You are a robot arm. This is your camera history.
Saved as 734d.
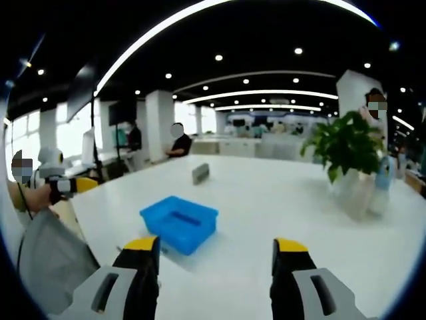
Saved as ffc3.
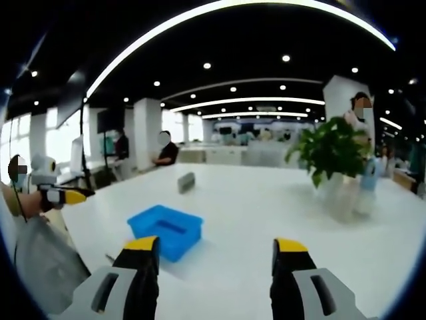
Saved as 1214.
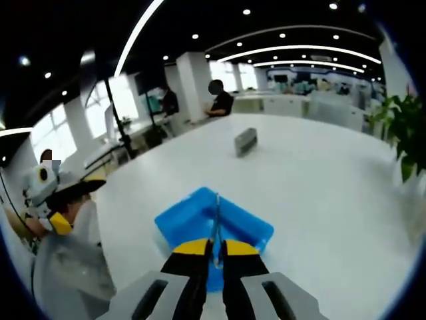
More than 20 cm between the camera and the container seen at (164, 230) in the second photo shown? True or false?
true
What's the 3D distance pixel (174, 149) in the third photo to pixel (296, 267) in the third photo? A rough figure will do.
around 66 cm
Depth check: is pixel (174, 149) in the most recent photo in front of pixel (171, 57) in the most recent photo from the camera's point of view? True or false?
true
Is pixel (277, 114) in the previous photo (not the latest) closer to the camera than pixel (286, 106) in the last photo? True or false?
false
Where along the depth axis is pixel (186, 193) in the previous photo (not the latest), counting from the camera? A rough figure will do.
around 62 cm
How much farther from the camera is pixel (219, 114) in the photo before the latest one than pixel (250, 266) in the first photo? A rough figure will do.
493 cm
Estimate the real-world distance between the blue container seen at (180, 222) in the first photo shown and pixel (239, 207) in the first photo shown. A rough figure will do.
around 19 cm
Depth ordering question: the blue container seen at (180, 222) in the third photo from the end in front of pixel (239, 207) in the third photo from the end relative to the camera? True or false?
true
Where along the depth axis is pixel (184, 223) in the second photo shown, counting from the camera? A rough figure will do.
around 35 cm
